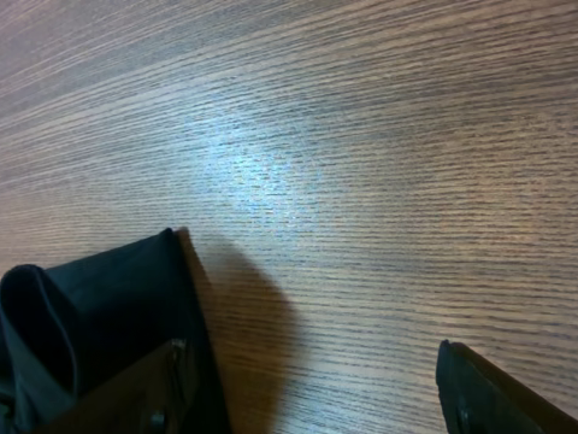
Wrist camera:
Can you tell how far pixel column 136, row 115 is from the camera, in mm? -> Around 208 millimetres.
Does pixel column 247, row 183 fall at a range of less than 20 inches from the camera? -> yes
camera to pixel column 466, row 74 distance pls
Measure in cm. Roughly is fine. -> Depth: 12 centimetres.
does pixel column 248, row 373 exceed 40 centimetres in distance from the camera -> no
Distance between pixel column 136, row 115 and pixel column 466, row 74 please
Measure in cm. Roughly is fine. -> Looks like 16 centimetres.
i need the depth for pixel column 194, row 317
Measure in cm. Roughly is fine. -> I'd estimate 19 centimetres.
